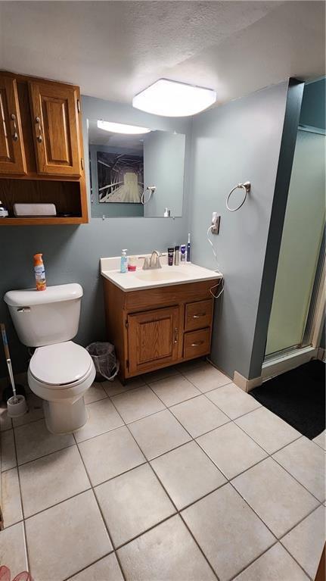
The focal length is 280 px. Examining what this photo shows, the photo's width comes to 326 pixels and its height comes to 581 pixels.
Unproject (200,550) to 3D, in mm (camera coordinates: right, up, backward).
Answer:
(154, -1081, -1147)

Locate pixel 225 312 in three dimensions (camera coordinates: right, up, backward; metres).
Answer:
(0.51, -0.18, -2.22)

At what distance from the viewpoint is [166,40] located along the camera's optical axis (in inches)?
46.2

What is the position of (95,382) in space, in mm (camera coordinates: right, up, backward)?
(-533, -731, -2180)

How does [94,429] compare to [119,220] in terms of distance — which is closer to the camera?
[94,429]

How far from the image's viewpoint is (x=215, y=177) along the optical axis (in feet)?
7.01

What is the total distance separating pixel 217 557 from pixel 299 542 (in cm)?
36

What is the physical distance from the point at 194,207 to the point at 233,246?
60 centimetres

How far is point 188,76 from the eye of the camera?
5.08 feet

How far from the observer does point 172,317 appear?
210cm

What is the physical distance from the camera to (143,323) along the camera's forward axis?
1997 mm

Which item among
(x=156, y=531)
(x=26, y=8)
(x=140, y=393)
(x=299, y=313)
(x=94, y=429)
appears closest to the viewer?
(x=26, y=8)

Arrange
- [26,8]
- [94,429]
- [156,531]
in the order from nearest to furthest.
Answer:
[26,8], [156,531], [94,429]

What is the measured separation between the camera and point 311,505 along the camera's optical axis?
1.33 meters

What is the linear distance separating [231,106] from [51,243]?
159 centimetres

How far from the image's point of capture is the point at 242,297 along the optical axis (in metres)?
2.03

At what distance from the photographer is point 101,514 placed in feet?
4.15

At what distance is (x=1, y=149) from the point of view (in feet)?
5.07

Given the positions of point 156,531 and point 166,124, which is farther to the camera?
point 166,124

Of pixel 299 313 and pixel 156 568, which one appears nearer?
pixel 156 568

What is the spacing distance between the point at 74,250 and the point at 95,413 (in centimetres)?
118

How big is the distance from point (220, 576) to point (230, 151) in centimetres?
229

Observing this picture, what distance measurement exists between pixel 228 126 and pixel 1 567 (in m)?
2.61
